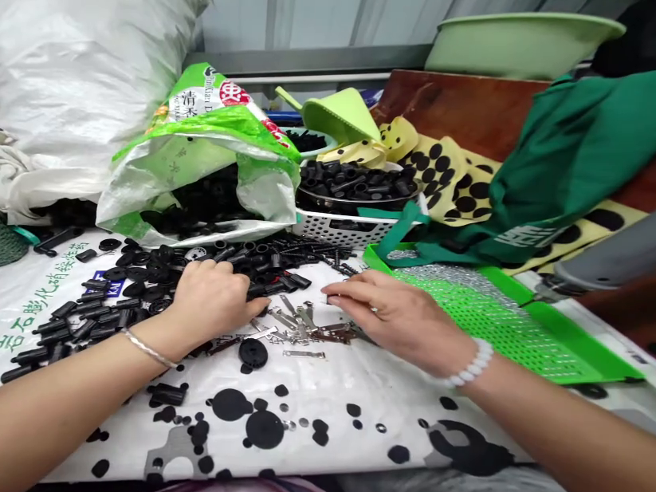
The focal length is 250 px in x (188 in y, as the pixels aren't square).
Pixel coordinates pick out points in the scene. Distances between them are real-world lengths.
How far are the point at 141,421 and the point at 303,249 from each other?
0.347 metres

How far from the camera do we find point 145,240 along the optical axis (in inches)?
12.79

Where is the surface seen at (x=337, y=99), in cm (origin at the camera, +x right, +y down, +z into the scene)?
(1.1, -38.1, 54.3)

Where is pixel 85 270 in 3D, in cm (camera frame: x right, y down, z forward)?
(-37.4, 5.1, 28.9)

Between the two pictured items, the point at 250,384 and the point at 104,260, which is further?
the point at 104,260

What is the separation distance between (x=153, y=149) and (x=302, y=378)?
355mm

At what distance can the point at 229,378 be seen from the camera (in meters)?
0.237

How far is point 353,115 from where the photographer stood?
54.4 cm

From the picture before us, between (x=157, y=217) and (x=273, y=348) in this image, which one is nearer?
(x=273, y=348)

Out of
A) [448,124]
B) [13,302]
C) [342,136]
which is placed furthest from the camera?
[342,136]

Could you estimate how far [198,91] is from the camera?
0.341 metres

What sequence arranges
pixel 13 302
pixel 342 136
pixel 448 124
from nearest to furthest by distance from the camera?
1. pixel 13 302
2. pixel 448 124
3. pixel 342 136

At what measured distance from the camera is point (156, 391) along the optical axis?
0.622ft

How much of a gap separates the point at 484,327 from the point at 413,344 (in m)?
0.196

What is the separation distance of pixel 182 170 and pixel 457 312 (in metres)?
0.429

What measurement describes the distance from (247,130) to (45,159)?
367 millimetres

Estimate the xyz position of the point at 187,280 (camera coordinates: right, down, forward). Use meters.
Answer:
(-0.138, 0.047, 0.223)

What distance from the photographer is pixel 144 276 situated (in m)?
0.303

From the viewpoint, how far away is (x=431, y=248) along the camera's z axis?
0.465 metres

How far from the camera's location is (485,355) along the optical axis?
0.232 m

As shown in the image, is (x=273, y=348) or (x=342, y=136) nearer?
(x=273, y=348)

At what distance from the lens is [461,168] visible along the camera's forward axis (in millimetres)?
490

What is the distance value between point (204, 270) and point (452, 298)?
333 mm
